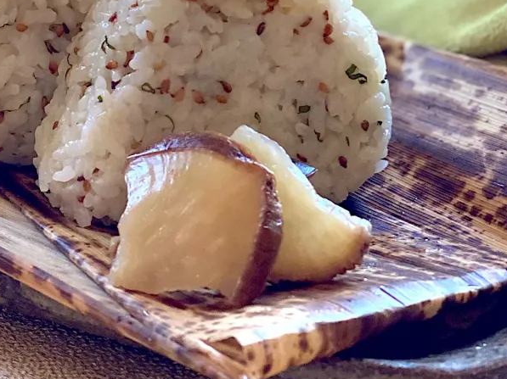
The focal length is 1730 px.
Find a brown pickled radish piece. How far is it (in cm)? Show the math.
Pixel: (197, 220)
Edges: (109, 275), (272, 175)
Span in the image = √((272 − 109)² + (275 − 175)²) = 191 px
Physical span ≈ 3.4 cm
Distance from the camera = focal length × physical span / span in the image = 1730 × 3.4 / 191 = 30.8 cm
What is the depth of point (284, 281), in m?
0.32
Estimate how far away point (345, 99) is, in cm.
34.0
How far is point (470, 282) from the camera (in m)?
0.32
